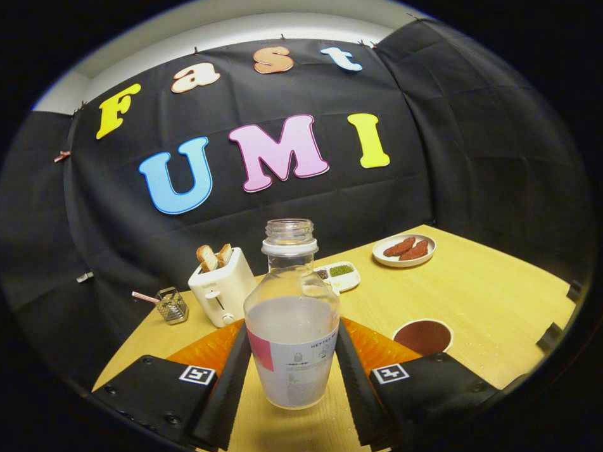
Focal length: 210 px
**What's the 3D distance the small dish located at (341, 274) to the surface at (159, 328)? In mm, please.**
~593 mm

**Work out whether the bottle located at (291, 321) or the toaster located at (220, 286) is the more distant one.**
The toaster is further.

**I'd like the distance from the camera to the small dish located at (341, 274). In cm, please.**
About 56.6 cm from the camera.

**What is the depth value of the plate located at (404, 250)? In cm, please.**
Approximately 58.6 cm.

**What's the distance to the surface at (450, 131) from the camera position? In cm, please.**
Maybe 72.5 cm.

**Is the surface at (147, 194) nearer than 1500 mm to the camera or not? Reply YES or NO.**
YES

